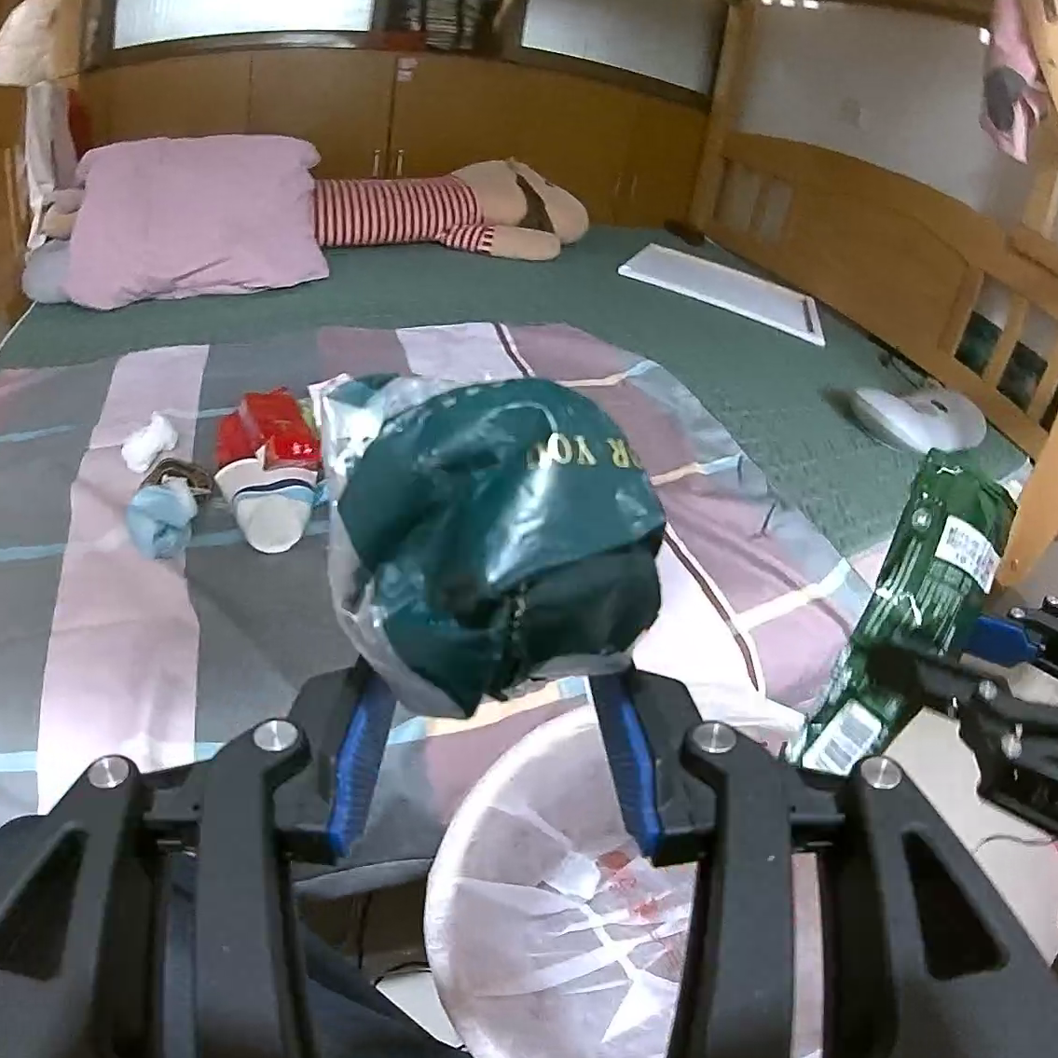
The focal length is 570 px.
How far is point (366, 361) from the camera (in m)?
0.72
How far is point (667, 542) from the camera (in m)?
0.52
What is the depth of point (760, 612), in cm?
46.0
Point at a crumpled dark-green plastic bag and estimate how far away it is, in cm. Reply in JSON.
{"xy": [507, 532], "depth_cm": 7.6}
